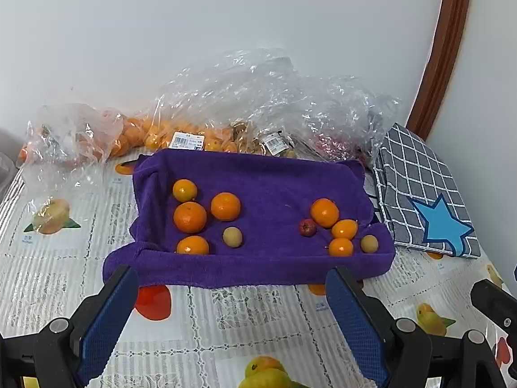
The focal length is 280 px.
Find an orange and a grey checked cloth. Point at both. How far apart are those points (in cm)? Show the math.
Orange: at (190, 216), depth ≈ 33.4 cm
Grey checked cloth: at (407, 170), depth ≈ 48.1 cm
Offset in the image plane ≈ 41.6 cm
Depth offset = 48.1 − 33.4 = 14.7 cm
Distance = √(offset in the image plane² + depth offset²) = √(41.6² + 14.7²) = 44.1 cm
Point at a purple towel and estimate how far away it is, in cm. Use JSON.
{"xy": [275, 190], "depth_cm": 43.5}
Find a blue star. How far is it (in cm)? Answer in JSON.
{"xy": [442, 226], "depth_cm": 39.4}
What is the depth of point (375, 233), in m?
0.361
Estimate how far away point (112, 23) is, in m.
0.405
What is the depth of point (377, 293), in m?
0.312
